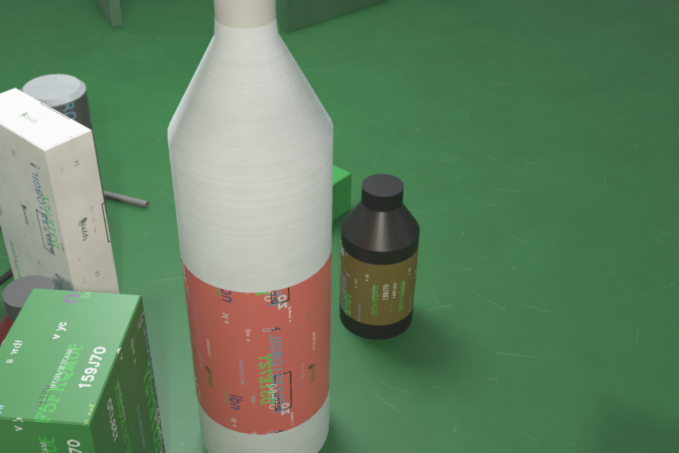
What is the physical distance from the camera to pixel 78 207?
0.613 meters

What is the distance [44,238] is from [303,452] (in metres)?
0.242

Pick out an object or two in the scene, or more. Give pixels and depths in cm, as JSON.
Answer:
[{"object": "box", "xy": [52, 198], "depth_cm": 59.5}]

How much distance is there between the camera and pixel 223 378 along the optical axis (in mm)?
524

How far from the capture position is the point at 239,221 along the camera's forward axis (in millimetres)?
451

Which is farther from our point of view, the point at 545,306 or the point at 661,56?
the point at 661,56

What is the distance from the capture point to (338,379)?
64.0 centimetres

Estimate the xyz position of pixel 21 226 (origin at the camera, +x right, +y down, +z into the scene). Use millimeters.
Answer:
(-236, 0, 653)

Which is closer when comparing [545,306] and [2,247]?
[545,306]

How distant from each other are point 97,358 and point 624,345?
0.417 metres

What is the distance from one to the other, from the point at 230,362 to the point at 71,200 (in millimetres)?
180

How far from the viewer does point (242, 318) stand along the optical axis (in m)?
0.490

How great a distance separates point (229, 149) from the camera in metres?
0.432

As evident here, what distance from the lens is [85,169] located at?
60.4 centimetres

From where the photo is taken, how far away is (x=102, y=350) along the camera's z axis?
0.435m

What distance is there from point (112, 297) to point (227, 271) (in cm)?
6.2

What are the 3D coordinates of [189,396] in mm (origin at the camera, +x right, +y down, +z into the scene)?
(-107, 120, 625)

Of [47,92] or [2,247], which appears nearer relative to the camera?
[47,92]
